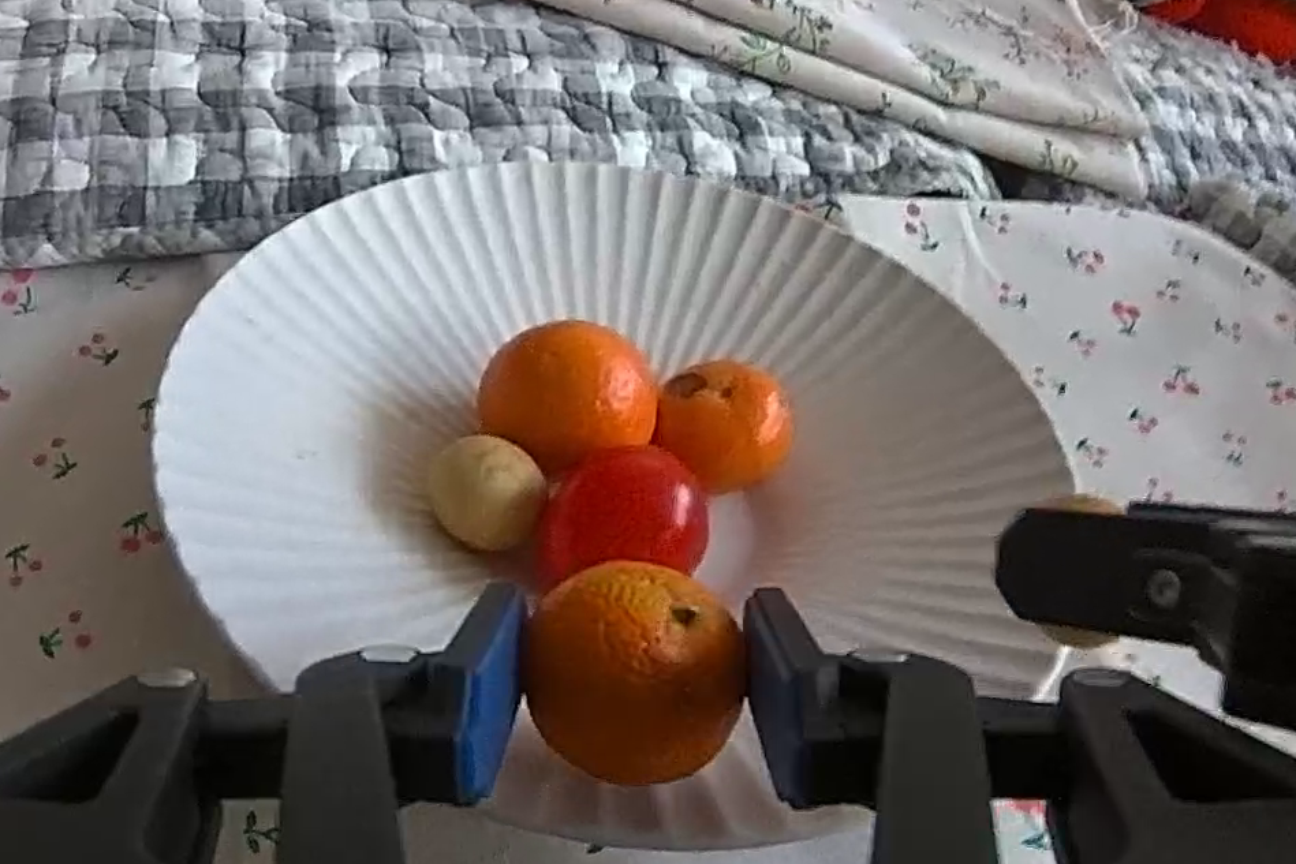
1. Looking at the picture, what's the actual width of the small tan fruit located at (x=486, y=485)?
Approximately 2.6 cm.
